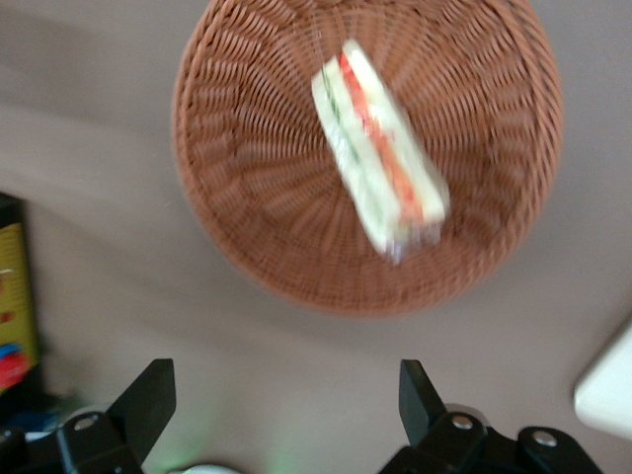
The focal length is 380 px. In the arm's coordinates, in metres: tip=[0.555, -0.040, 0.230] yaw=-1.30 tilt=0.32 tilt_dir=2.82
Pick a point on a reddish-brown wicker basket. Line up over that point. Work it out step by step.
Reddish-brown wicker basket: pixel (468, 66)
Going straight down, the gripper lands at: (346, 202)
Gap right in the image ≈ 0.093 m
Gap up in the image ≈ 0.116 m
Image right, in the arm's axes = (cos(yaw), sin(yaw)) = (cos(-1.30), sin(-1.30)) = (0.267, -0.964)
Image up, in the arm's axes = (-sin(yaw), cos(yaw)) = (0.964, 0.267)
Move = gap right * image right + gap up * image up = 0.093 * (0.267, -0.964) + 0.116 * (0.964, 0.267) = (0.137, -0.059) m
Goal = tip + move = (0.555, -0.040) + (0.137, -0.059) = (0.692, -0.099) m
Distance to move = sqrt(0.137^2 + (-0.059)^2) = 0.149 m
Lined up before the move (within 0.02 m)? 0.149 >= 0.02, so no
